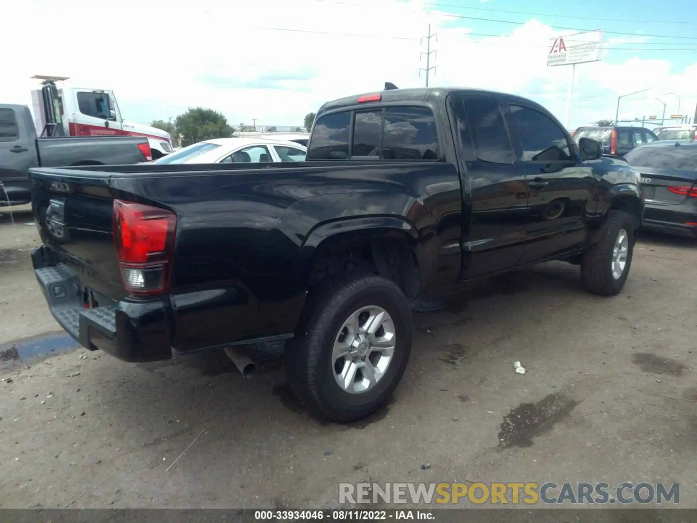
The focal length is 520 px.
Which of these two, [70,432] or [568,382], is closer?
[70,432]

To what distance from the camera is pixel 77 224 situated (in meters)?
2.70

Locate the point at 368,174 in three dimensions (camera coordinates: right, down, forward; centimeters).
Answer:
(11, -50, 300)

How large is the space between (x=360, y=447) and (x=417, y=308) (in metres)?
2.37

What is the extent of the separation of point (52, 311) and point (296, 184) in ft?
5.49

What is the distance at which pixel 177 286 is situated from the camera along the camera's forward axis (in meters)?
2.35

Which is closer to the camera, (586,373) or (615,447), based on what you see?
(615,447)

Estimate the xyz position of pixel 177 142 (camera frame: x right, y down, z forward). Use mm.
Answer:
(-14528, -10143, 44094)

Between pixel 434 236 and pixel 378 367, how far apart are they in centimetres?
92

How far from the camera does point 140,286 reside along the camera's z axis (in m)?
2.31

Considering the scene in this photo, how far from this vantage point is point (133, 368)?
371cm

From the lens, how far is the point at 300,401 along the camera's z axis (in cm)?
307

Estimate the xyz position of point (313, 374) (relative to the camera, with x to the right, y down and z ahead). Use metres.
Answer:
(-0.19, 0.60, 2.77)

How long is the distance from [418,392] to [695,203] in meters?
6.05

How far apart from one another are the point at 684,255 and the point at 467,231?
542cm

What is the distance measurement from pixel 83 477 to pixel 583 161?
4513 mm

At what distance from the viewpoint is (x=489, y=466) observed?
271 cm

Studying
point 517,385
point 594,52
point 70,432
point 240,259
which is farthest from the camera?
point 594,52

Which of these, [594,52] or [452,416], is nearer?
[452,416]

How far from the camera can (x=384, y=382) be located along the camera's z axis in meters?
3.13

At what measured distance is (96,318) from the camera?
252cm

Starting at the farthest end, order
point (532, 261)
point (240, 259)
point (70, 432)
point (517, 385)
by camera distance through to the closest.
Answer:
1. point (532, 261)
2. point (517, 385)
3. point (70, 432)
4. point (240, 259)

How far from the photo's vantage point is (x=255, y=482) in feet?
8.46
